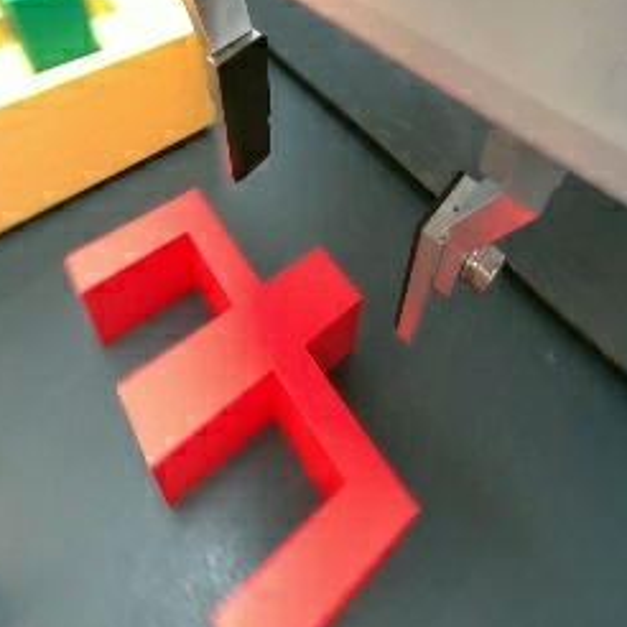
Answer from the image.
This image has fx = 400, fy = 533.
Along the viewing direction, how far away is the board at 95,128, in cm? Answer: 22.6 centimetres
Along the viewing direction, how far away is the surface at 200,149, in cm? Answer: 27.1 centimetres
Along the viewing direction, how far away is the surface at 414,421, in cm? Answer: 18.3 centimetres
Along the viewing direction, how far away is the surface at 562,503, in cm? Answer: 16.9 centimetres
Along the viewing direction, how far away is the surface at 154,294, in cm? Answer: 19.7 centimetres
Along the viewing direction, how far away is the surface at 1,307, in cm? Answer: 19.8 centimetres
